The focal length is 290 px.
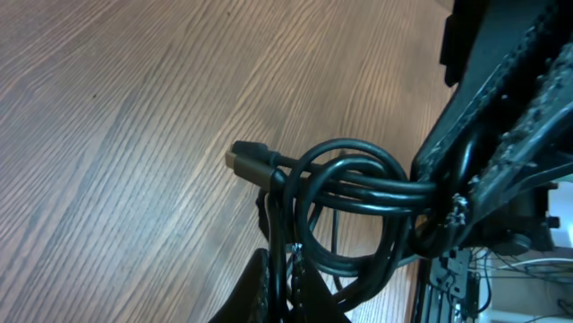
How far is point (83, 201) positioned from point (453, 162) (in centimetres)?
36.2

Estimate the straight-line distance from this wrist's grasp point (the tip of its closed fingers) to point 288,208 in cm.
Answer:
2.0

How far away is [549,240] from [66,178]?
1.771 feet

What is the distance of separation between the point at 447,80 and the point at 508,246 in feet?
0.939

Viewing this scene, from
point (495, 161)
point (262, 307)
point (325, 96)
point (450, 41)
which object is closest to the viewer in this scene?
point (262, 307)

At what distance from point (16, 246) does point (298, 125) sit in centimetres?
36.0

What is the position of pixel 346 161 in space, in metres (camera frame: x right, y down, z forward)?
(0.021, 0.000, 0.105)

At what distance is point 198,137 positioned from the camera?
38.9 centimetres

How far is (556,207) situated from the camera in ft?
1.073

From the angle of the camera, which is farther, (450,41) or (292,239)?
(450,41)

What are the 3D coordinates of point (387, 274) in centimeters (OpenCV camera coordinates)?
(3.9, 4.4, 11.4)

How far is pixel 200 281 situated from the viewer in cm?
33.8

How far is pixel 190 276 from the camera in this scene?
336 mm

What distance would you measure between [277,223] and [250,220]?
0.956ft

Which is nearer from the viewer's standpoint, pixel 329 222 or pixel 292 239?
pixel 292 239

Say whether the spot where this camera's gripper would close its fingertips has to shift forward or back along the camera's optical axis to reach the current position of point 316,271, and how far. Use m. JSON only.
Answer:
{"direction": "back", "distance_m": 0.019}

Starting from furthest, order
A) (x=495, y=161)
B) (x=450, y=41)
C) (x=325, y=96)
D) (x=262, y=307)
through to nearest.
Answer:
(x=325, y=96) > (x=450, y=41) > (x=495, y=161) > (x=262, y=307)

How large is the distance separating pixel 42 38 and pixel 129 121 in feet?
0.477

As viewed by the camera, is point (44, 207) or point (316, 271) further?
point (44, 207)

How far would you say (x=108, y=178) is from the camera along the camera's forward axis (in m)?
0.336

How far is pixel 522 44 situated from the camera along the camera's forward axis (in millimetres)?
97

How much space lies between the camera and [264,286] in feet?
0.239

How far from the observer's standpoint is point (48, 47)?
355 mm

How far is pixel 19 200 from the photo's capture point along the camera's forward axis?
0.300 metres

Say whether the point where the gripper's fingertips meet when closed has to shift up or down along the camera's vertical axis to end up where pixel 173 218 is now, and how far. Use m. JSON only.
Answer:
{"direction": "down", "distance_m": 0.034}

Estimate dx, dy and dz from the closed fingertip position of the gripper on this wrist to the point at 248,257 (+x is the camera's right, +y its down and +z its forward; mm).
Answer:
(-48, 86, 271)

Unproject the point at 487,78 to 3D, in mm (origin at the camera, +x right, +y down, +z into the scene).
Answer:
(67, -28, 97)
